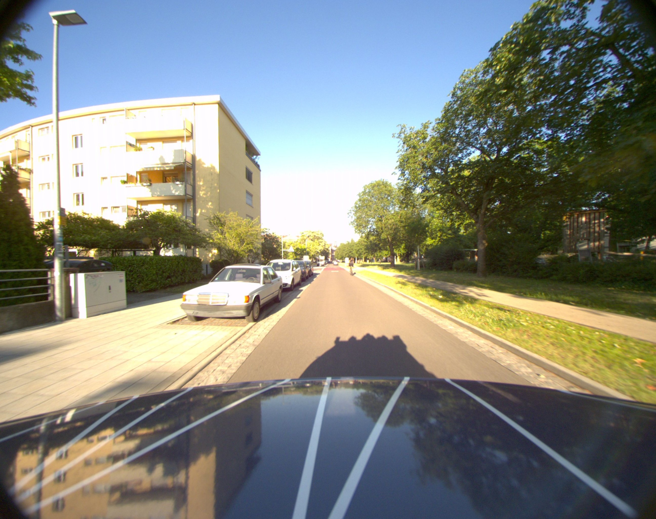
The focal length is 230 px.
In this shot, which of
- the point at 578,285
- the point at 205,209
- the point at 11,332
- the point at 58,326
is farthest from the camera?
the point at 205,209

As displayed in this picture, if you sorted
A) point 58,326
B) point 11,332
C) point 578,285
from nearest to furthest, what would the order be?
point 11,332
point 58,326
point 578,285

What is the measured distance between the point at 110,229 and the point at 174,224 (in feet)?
13.8

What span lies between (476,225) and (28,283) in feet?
58.0

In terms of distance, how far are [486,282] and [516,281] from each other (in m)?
1.36

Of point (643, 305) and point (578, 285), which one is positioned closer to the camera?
point (643, 305)

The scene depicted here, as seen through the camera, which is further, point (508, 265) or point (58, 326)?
point (508, 265)

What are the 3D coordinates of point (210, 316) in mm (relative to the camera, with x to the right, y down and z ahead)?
(-2602, 1184, 5042)

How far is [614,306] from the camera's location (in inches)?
243

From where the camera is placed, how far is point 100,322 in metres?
5.77

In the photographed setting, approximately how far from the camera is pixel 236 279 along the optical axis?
7.47 metres

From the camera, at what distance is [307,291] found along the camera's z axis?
12238 mm

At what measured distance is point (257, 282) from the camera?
7464 mm

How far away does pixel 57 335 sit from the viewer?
4823 mm

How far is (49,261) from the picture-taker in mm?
5187

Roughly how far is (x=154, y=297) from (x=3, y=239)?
188 inches

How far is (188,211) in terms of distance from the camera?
20348mm

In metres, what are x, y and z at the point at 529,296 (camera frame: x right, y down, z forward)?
(7.22, 1.22, 8.30)

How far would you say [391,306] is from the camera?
811cm

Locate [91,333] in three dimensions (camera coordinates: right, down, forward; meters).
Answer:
(-5.14, 1.54, 4.98)

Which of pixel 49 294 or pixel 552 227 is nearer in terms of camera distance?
pixel 49 294

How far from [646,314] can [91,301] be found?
528 inches

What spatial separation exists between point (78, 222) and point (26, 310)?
9.46 meters
